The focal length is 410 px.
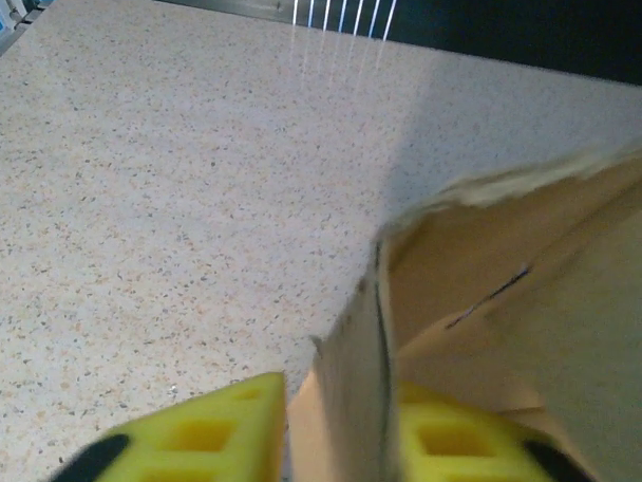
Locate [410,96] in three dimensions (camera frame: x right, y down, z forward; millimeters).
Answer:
(95, -154, 440)

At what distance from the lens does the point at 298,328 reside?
27.4 centimetres

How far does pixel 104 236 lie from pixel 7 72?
0.217 m

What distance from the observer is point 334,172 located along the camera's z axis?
359mm

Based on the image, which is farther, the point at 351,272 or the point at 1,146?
the point at 1,146

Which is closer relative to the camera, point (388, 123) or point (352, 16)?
point (388, 123)

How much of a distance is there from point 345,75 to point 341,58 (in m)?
0.031

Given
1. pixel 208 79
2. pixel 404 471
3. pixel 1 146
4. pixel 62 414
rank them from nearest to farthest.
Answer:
1. pixel 404 471
2. pixel 62 414
3. pixel 1 146
4. pixel 208 79

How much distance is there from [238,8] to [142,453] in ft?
1.718

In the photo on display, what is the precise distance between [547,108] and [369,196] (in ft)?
0.885

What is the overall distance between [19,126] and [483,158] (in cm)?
41.4

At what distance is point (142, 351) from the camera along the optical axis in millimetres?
250

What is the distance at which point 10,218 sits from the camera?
29.0 centimetres

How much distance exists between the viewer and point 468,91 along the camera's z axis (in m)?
0.461

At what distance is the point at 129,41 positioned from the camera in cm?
42.7

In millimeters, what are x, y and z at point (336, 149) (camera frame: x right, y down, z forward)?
(14, -83, 376)

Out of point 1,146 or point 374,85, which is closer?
point 1,146

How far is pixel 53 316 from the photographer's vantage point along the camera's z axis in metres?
0.255

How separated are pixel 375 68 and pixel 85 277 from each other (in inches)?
14.25

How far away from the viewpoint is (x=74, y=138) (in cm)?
34.1

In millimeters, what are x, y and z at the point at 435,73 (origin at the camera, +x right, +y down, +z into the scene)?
(132, -192, 472)

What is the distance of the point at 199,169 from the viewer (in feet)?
1.116

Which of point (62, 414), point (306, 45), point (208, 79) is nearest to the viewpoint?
point (62, 414)
